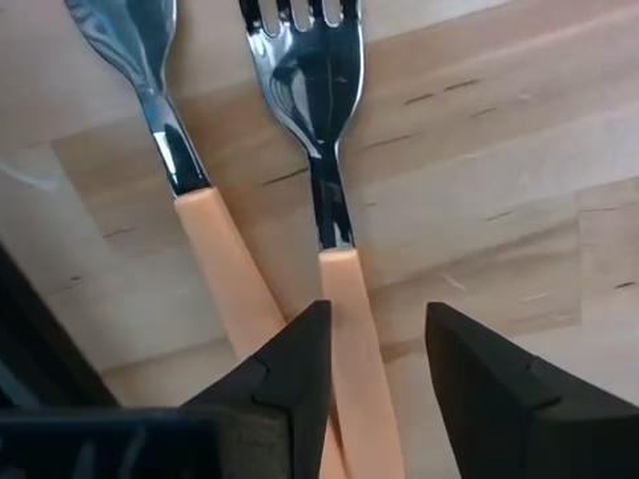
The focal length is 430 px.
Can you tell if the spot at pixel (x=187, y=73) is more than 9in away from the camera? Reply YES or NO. NO
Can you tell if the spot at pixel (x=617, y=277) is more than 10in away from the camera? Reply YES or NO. NO
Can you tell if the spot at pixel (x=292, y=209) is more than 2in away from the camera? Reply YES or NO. YES
